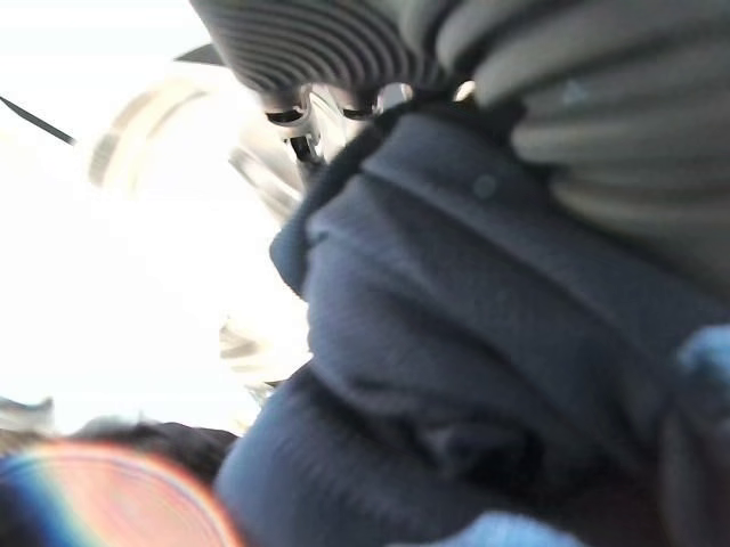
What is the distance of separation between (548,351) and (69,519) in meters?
0.164

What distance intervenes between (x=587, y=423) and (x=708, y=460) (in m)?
0.020

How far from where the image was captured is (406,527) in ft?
0.219

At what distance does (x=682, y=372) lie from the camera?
0.068 meters

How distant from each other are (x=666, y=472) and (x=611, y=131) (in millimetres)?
70

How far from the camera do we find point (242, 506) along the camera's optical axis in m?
0.083

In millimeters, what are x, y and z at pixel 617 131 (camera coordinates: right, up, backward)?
(54, 36, -79)

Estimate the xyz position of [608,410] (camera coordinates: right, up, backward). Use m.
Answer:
(0.045, -0.022, -0.069)

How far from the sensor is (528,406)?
72 millimetres

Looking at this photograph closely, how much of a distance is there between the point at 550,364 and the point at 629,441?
0.77 inches

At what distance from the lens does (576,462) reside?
71 millimetres

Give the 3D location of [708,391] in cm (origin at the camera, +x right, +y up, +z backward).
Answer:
(6.3, -1.8, -6.7)

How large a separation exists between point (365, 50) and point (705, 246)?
93mm

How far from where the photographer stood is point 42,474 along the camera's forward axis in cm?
13.1

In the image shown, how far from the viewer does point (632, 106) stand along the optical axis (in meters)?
0.072

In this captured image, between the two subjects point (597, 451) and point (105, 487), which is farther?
point (105, 487)

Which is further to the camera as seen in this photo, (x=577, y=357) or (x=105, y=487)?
(x=105, y=487)

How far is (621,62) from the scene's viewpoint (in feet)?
0.217

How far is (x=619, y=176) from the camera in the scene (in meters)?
0.087

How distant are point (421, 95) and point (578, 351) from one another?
72mm

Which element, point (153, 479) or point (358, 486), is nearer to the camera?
point (358, 486)
